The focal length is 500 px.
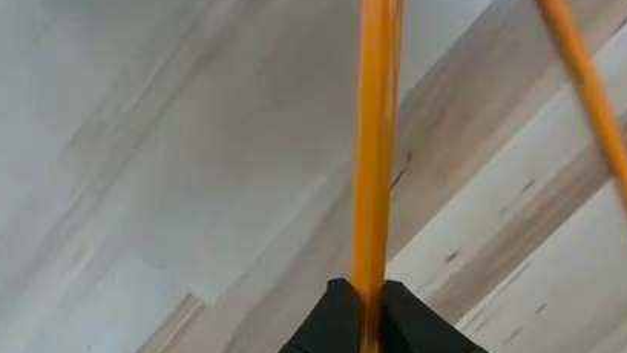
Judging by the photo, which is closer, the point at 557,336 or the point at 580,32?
the point at 580,32

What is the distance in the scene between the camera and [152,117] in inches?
8.01

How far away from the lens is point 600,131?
0.202 meters

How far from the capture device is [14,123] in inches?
8.04

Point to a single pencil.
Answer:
(371, 123)

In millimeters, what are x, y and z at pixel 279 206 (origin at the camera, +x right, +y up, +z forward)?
(-14, -13, 216)

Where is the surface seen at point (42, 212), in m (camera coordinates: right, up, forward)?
(-0.115, -0.016, 0.212)

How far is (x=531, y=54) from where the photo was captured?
0.197m

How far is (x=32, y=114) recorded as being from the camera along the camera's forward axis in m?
0.203

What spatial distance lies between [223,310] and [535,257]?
0.475 ft

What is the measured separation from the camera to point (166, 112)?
0.203 meters

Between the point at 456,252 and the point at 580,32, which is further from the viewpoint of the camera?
the point at 456,252

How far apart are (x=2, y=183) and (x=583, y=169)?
244 millimetres

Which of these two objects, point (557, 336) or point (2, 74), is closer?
point (2, 74)

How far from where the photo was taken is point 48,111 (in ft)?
0.666

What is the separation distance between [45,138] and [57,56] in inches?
1.32

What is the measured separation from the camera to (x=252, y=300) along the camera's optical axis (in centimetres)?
22.6

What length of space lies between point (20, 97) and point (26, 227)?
5.5 cm
